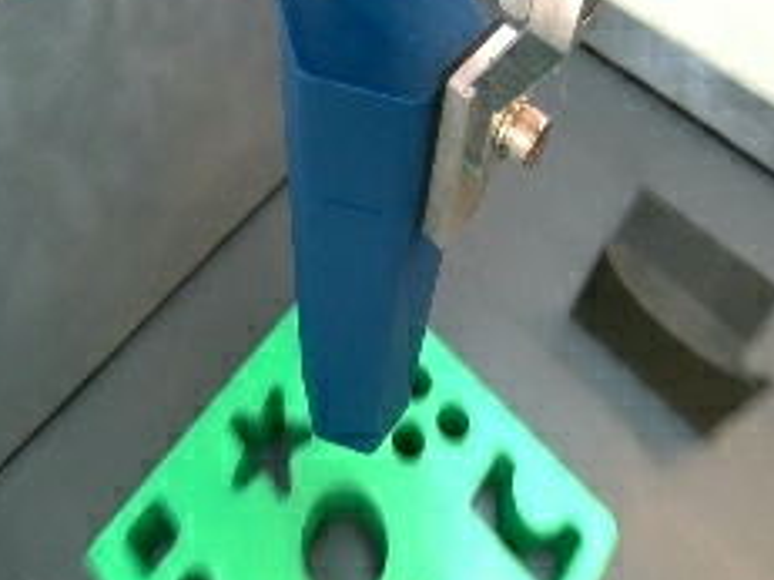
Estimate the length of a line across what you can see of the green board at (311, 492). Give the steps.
Actual span ≈ 29.0 cm
Opposite edges: (135, 492), (591, 492)
Apparent span = 591 - 135 = 456 px
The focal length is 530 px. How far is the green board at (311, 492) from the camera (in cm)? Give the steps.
Distance from the camera = focal length × actual span / apparent span = 530 × 29.0 / 456 = 33.7 cm
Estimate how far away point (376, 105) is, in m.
0.114
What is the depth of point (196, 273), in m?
0.464
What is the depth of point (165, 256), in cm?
44.5
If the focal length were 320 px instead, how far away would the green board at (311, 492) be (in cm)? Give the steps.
Distance from the camera = focal length × actual span / apparent span = 320 × 29.0 / 456 = 20.4 cm
